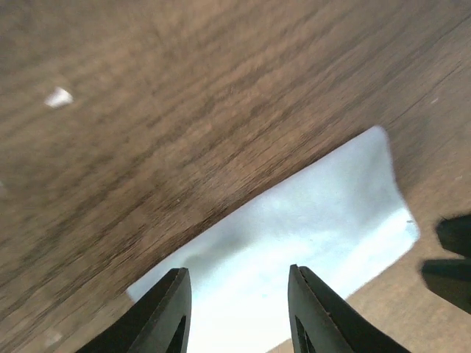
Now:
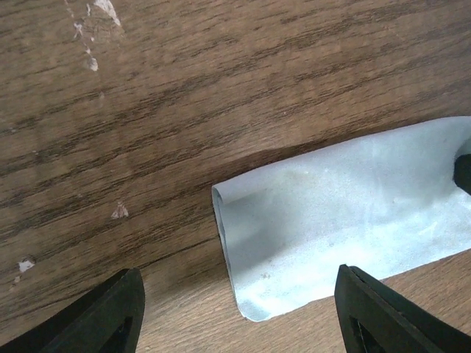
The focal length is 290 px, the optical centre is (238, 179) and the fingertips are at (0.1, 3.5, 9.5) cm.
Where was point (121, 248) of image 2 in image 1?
out of view
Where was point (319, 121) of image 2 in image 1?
[214, 195]
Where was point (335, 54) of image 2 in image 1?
[208, 134]
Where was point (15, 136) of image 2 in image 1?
out of view
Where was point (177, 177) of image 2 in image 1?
[97, 290]
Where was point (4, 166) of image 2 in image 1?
out of view
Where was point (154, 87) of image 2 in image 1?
[48, 224]
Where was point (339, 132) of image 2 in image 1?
[237, 196]
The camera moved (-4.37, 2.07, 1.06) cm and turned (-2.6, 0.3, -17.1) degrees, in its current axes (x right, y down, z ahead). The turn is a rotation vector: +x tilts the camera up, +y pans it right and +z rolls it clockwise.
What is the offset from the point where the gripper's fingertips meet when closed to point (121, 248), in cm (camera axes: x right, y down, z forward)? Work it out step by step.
Match in image 1: out of view, so can't triangulate
Depth ≈ 10.0 cm
Right of the camera = (x − centre x) × depth / focal length = (121 − 238) × 10.0 / 290 = -4.0 cm
Down from the camera = (y − centre y) × depth / focal length = (248 − 179) × 10.0 / 290 = 2.4 cm
Offset = (right, down, depth) − fingertips = (-4.0, 2.4, 10.0) − (0.1, 3.5, 9.5) = (-4.1, -1.1, 0.5) cm
Would closing now pinch that exact spot? maybe
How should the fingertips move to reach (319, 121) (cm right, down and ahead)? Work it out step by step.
Match in image 1: (214, 195)
Lens distortion: small
With the camera's turn undone = (214, 195) rotated by (2.6, -0.3, 17.1) degrees = (211, 174)
Disparity in x = 211 − 319 = -108 px
Pixels from centre = 211 − 238 = -27 px
Depth = (focal length × move right − pixels from centre × move ahead) / disparity = (290 × (-4.37) − (-27) × 1.06) / (-108) = (-1267.3 − (-28.62)) / (-108) = -1238.68 / (-108) = 11.5 cm
Right of the camera = (x − centre x) × depth / focal length = (319 − 238) × 11.5 / 290 = 3.2 cm
Down from the camera = (y − centre y) × depth / focal length = (121 − 179) × 11.5 / 290 = -2.3 cm
Offset = (right, down, depth) − fingertips = (3.2, -2.3, 11.5) − (0.1, 3.5, 9.5) = (3.1, -5.8, 2.0) cm
Would closing now pinch that exact spot? no
